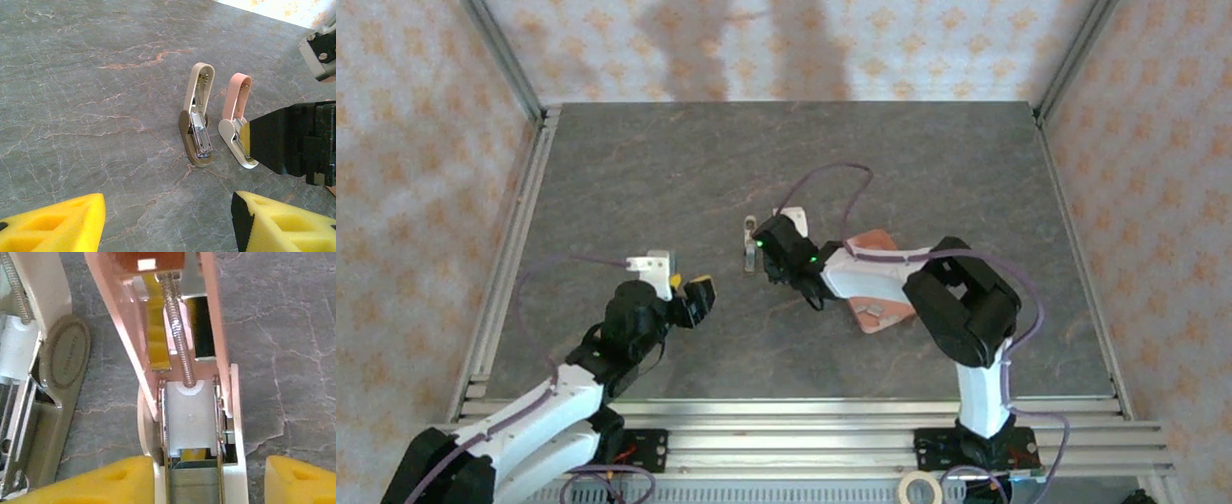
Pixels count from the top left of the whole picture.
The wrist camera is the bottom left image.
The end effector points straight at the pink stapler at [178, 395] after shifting 0.009 m to the left and 0.014 m up.
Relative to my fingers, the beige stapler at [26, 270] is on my left.
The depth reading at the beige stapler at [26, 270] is 0.090 m.
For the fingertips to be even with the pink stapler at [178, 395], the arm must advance 0.014 m.
